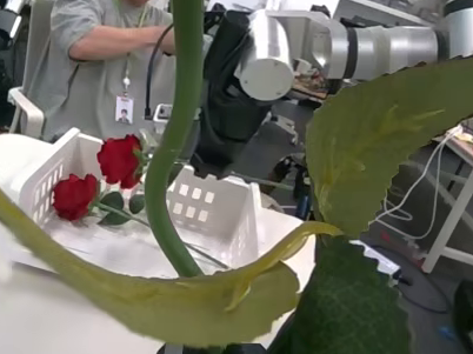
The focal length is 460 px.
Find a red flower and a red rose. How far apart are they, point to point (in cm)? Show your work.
Red flower: at (117, 161), depth ≈ 70.8 cm
Red rose: at (73, 198), depth ≈ 74.9 cm
Gap in the image plane ≈ 10.1 cm
Depth gap = 74.9 − 70.8 = 4.1 cm
Straight-line distance = √(gap in the image plane² + depth gap²) = √(10.1² + 4.1²) = 10.9 cm
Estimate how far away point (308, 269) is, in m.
0.88
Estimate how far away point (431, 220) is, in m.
3.39
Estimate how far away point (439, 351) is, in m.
2.04
